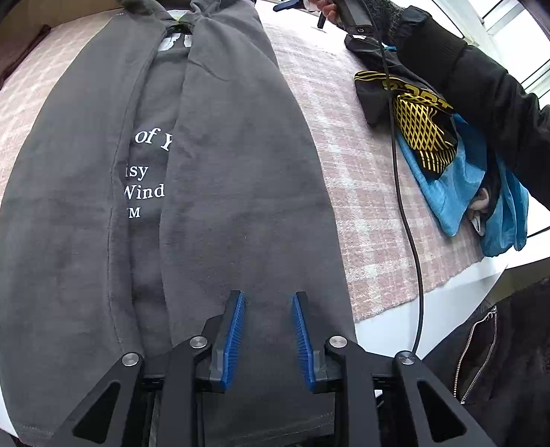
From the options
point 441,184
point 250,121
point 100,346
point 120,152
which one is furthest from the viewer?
point 441,184

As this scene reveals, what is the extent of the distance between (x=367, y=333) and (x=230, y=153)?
0.17 meters

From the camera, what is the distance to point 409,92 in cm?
23.6

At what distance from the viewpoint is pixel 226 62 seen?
0.17 metres

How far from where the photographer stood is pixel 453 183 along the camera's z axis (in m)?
0.26

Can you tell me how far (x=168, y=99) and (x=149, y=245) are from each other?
117 mm

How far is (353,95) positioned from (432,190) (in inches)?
6.40

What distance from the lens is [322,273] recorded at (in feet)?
0.46

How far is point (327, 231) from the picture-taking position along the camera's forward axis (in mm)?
152

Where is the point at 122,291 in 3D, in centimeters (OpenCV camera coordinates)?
(-7.6, 3.3, 9.2)

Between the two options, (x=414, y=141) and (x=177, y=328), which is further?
(x=414, y=141)

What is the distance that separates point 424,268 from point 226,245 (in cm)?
20.2

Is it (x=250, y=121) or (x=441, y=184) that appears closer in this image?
(x=250, y=121)

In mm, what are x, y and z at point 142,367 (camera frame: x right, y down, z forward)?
(-45, 49, 57)

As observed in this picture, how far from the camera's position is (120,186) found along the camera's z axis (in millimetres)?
110

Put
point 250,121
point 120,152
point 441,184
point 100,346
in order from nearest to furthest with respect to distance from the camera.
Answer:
1. point 100,346
2. point 120,152
3. point 250,121
4. point 441,184

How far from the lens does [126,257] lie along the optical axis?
4.01 inches

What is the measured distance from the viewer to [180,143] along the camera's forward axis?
13.4 centimetres

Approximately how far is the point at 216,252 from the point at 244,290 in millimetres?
26

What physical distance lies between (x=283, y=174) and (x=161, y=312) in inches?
4.48

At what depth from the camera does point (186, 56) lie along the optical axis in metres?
0.17

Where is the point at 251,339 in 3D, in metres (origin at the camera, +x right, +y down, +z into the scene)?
(-0.013, 0.063, 0.114)
